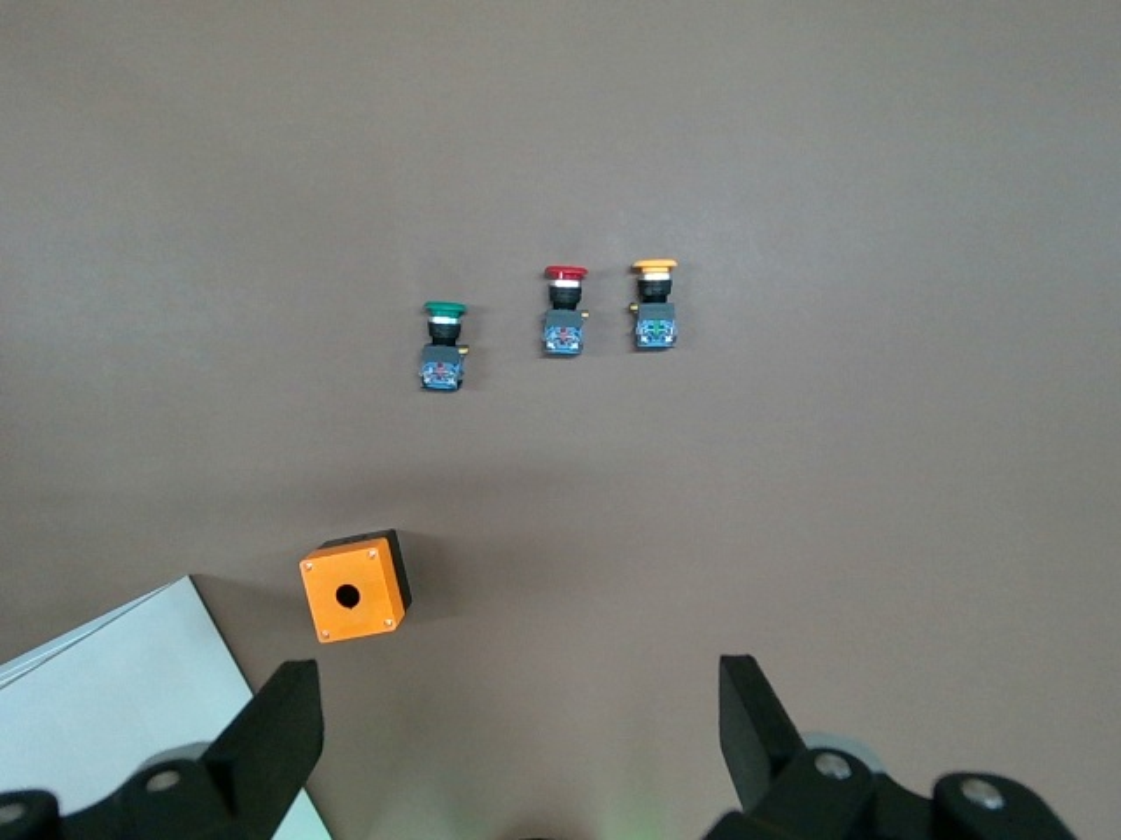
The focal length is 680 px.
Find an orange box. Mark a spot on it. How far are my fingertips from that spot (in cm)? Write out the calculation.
Where the fingertips would meet: pixel (520, 669), depth ≈ 16.4 cm
Orange box: pixel (356, 585), depth ≈ 59.9 cm
Forward = object depth - fingertip depth = 59.9 - 16.4 = 43.5 cm
Right of the fingertips ≈ -17.4 cm
Down from the fingertips ≈ 8.5 cm
Total distance = √(forward² + right² + down²) = √(43.5² + (-17.4)² + 8.5²) = 47.6 cm
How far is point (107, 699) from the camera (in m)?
0.504
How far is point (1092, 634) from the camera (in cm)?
66.3
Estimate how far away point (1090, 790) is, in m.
0.683
